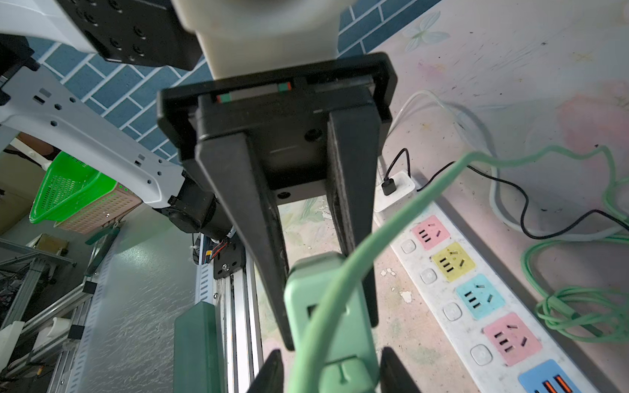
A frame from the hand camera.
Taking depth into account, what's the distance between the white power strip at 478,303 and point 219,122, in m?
Roughly 0.284 metres in a straight line.
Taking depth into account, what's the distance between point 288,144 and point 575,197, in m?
Roughly 0.350 metres in a straight line.
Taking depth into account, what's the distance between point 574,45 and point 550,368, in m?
Roughly 0.428 metres in a straight line.
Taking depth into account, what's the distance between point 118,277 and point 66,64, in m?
Roughly 0.463 metres in a straight line.
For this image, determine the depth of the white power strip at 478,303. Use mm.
I'd say 247 millimetres.
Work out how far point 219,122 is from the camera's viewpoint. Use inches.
3.9 inches or so.
